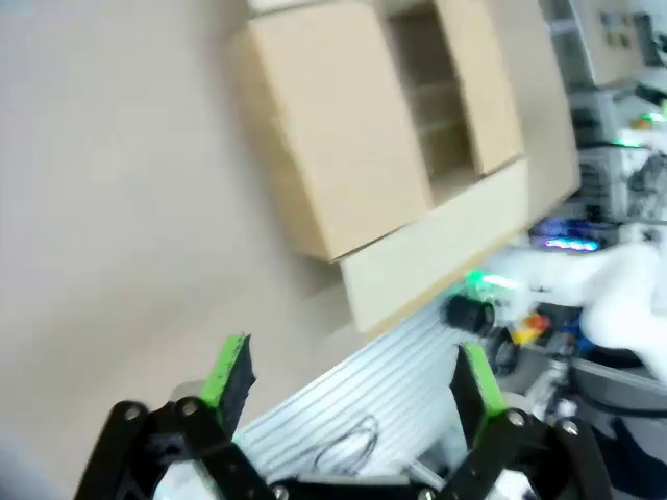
Next: depth of point 510,323 minus depth of point 167,40. Use m. Roughly is fine. Reply in plain English.
Answer: The additional distance from the camera to point 510,323, beyond point 167,40, is 0.57 m.
What's the depth to point 277,229 (m)? Roughly is fine. Reply in plain English.
Answer: The distance between the lens and point 277,229 is 0.45 m.
distance from camera to point 390,434 (m)? Roughly is fine. Reply in plain English.
Answer: The estimated depth of point 390,434 from the camera is 0.79 m.
Find the distance between point 514,188 and the camera. Use m. Roughly is fine. Reply in plain English.
Answer: From where the picture was taken, point 514,188 is about 0.51 m away.
Has point 208,340 got more than 0.68 m of space between it and the camera?
Answer: no
Judging from the image, how far is point 390,434 from point 277,229 (m)? Roughly is fine. Reply in plain English.
Answer: Measured point to point, point 390,434 and point 277,229 are 0.59 m apart.
Compute the depth of point 598,217 in camera coordinates. Use m. Roughly is fine. Reply in plain English.
Answer: Point 598,217 lies at roughly 1.53 m from the camera.
